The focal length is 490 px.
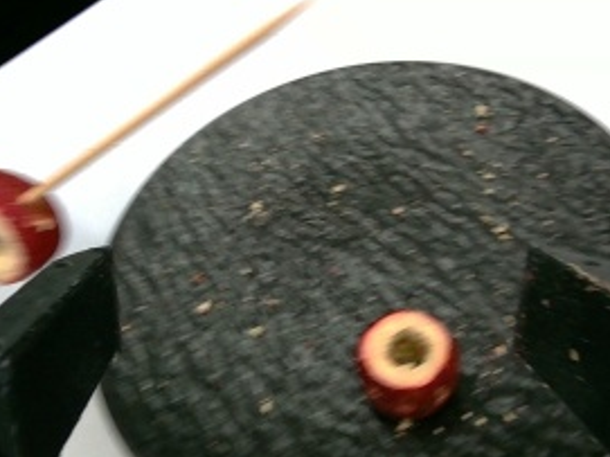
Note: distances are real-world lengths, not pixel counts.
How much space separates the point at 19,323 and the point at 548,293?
8.6cm

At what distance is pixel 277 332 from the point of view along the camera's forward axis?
0.182m

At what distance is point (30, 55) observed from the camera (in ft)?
1.406

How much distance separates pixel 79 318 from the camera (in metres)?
0.077

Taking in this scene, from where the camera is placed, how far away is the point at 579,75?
9.26 inches

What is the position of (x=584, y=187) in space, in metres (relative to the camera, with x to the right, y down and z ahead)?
(0.097, -0.014, 0.175)

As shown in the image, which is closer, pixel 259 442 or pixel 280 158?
pixel 259 442

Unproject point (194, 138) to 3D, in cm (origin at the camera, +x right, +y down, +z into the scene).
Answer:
(-5.6, -4.6, 24.7)

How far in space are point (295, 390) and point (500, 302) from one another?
0.074 m

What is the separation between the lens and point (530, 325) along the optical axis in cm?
9.4

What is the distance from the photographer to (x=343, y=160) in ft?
0.737

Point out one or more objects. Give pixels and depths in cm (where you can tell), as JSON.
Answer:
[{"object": "plate", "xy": [386, 172], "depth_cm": 21.4}, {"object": "loose cored fruit ring", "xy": [408, 363]}]

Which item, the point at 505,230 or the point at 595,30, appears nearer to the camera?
the point at 505,230

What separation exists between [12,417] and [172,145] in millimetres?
245

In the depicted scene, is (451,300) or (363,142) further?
(363,142)

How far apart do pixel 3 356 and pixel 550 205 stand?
0.572 feet

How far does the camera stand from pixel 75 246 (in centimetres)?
25.8

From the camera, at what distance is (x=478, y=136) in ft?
0.681
